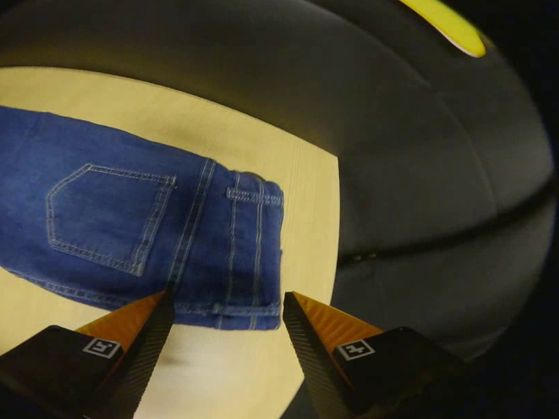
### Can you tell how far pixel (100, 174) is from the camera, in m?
0.167 m.

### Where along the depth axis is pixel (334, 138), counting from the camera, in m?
0.345 m.

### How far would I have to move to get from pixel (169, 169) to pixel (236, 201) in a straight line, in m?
0.085 m.

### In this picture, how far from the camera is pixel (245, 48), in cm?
18.8 cm.

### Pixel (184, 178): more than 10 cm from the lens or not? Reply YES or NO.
YES.

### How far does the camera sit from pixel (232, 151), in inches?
11.1 in.

